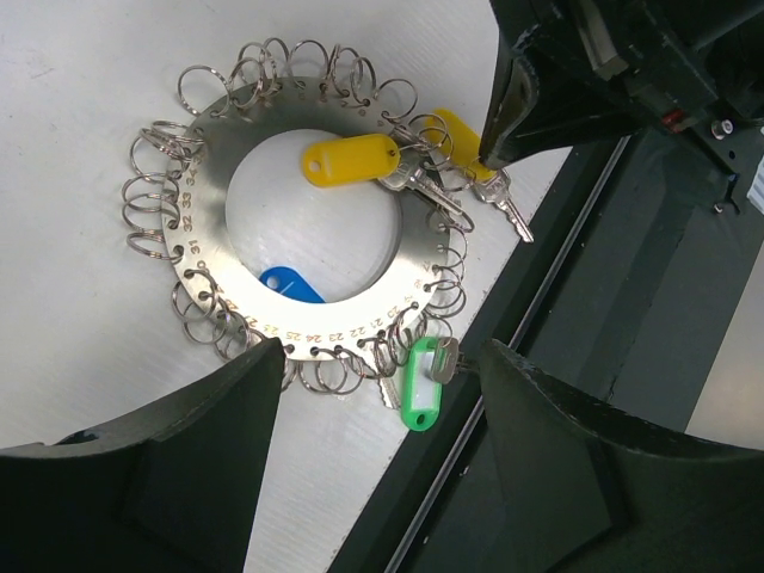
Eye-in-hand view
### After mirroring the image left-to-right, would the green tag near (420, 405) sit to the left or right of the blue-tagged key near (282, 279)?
left

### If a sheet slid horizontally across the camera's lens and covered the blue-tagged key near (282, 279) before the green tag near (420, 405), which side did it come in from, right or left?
left

